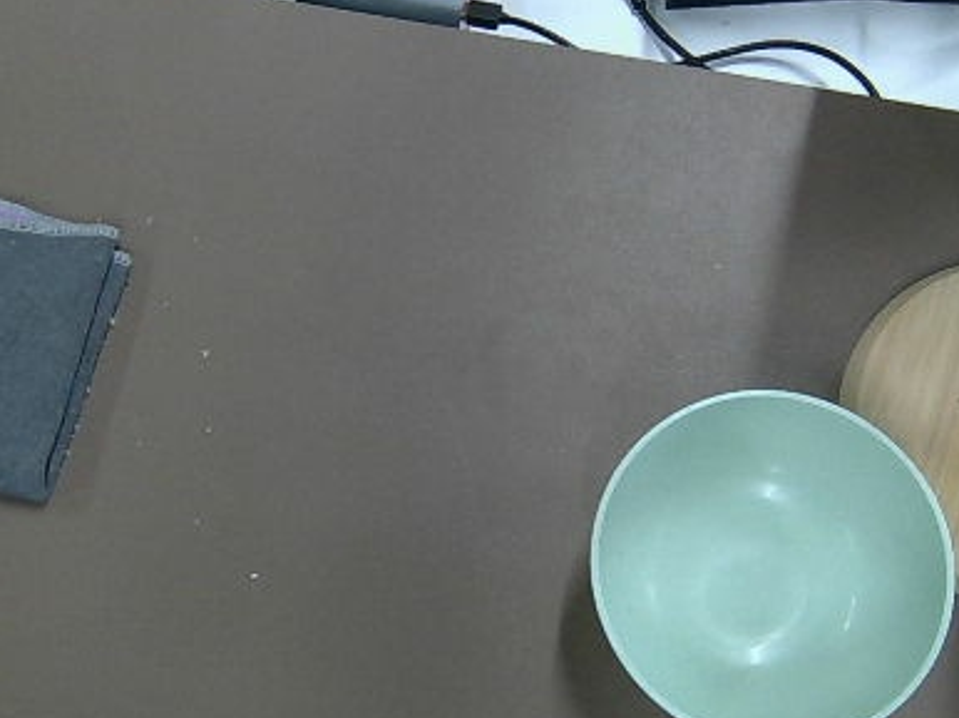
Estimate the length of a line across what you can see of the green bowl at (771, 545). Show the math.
Actual size: about 13.3 cm
Opposite edges: (592, 570), (952, 570)
Apparent size = 952 - 592 = 360 px
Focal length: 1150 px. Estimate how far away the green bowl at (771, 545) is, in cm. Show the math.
Distance from the camera = focal length * actual size / apparent size = 1150 * 13.3 / 360 = 42.5 cm
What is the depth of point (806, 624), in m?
0.461
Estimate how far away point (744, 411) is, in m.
0.444
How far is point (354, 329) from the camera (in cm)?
50.8
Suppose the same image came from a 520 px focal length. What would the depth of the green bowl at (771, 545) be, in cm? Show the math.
Distance from the camera = focal length * actual size / apparent size = 520 * 13.3 / 360 = 19.2 cm
